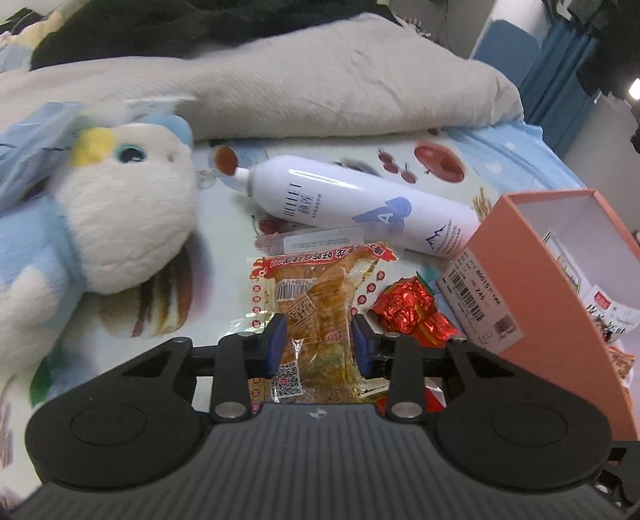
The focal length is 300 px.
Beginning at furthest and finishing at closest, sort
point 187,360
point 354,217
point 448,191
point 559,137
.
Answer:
point 559,137
point 448,191
point 354,217
point 187,360

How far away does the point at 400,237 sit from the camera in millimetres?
263

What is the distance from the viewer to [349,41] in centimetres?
43.5

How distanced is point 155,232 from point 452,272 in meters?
0.241

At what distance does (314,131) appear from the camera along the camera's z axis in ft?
1.131

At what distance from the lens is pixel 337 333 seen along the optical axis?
15.5cm

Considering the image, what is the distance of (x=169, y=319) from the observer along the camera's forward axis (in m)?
0.198

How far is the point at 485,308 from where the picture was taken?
22.3 cm

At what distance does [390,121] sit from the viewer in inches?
14.73

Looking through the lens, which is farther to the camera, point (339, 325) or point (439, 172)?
point (439, 172)

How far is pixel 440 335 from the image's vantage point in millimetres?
228

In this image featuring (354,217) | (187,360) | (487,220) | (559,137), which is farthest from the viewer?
(559,137)

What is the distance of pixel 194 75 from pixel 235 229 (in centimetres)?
18.6

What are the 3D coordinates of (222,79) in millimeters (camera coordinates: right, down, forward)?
(-106, -188, 276)

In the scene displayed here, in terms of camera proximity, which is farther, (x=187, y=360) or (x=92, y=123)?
(x=92, y=123)

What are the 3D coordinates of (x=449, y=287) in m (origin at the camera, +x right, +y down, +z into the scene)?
(0.121, 0.033, 0.260)

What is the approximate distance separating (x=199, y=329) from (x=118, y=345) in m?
0.065

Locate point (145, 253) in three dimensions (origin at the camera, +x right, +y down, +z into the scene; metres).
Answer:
(-0.107, 0.001, 0.163)

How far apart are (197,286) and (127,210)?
0.089 m

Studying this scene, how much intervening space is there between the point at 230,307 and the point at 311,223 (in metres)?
0.102

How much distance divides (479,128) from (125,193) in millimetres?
654

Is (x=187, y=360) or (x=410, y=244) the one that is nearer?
(x=187, y=360)

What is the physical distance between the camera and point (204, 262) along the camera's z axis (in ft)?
0.767
